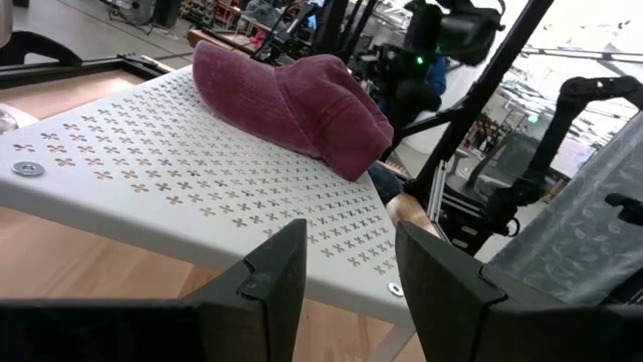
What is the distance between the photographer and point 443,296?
0.242 feet

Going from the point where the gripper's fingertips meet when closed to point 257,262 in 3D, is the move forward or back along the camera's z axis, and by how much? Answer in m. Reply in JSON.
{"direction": "back", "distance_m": 0.036}

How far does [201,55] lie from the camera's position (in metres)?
0.280

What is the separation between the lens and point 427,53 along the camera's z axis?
19.35 inches

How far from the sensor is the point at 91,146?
0.164 metres

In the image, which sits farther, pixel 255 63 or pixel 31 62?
pixel 31 62

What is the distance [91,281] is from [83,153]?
0.467 ft

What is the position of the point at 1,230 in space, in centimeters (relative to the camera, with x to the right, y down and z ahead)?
(-25.0, 3.6, 25.0)

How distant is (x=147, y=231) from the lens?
5.43 inches

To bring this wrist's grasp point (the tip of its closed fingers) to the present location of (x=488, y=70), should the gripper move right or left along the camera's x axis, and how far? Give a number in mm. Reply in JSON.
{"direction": "right", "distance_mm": 369}

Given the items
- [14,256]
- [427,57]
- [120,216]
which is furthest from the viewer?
[427,57]

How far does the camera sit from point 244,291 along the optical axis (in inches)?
2.42

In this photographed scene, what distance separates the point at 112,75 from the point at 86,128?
65.8 centimetres

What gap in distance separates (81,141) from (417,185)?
0.843 m

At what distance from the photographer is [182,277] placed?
0.286 m

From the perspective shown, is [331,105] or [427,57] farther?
[427,57]

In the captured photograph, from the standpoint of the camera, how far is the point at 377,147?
0.284 m

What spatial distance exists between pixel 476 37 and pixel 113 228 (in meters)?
0.488

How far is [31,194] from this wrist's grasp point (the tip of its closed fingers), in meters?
0.129

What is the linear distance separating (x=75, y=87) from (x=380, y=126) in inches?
23.09

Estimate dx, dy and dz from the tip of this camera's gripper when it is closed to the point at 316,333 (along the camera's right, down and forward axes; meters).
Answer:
(-0.017, 0.115, 0.182)

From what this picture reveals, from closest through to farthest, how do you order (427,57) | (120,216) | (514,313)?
1. (514,313)
2. (120,216)
3. (427,57)

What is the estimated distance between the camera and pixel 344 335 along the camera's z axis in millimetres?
304

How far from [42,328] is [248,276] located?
36mm

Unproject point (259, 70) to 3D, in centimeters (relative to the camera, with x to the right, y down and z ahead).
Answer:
(-5.9, -10.3, 29.5)

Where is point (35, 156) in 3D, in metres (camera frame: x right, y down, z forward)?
(-0.126, -0.012, 0.141)
